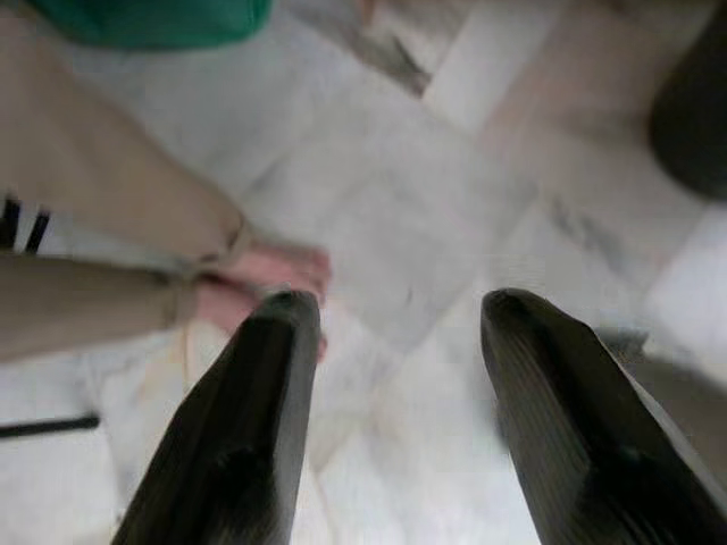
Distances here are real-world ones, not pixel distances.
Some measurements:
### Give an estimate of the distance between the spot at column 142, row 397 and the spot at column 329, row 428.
Straight line: 32.8 cm.

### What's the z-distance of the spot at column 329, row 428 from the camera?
About 68.8 cm.

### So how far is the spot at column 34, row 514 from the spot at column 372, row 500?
roughly 60.6 cm

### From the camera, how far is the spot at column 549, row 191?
Approximately 69.7 cm.

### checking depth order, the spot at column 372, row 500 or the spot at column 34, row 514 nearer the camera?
The spot at column 372, row 500 is the nearer one.

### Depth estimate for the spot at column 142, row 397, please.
Approximately 76.4 cm.

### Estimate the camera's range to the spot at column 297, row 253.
Maybe 72.2 cm.

